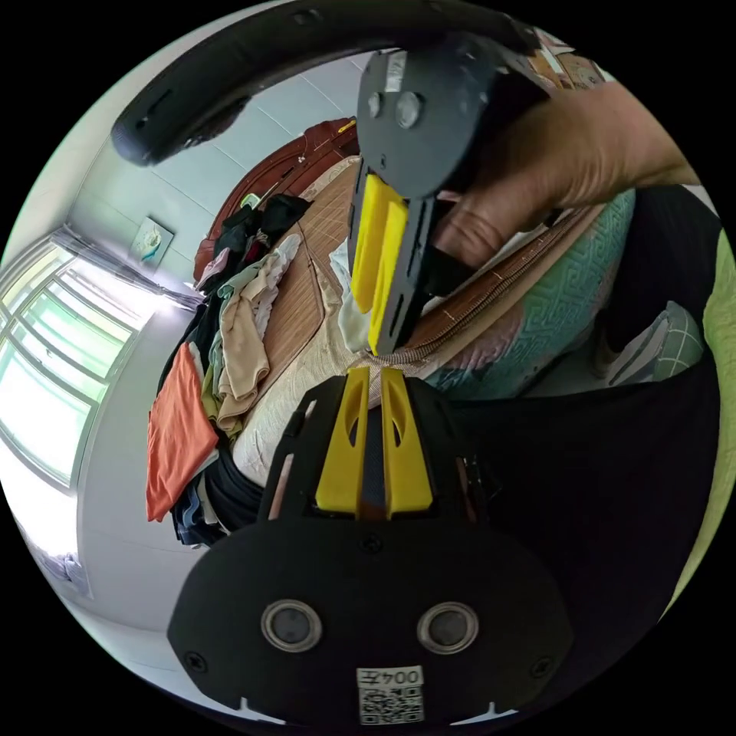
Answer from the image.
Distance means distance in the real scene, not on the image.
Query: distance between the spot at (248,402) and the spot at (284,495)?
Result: Roughly 543 millimeters
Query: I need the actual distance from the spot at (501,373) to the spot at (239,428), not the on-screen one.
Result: Roughly 602 millimeters
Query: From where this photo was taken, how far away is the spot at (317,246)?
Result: Roughly 775 millimeters
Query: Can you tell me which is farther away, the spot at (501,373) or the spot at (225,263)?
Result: The spot at (225,263)
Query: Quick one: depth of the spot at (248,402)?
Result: Roughly 518 millimeters
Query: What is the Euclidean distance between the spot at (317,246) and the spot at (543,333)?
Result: Roughly 827 millimeters
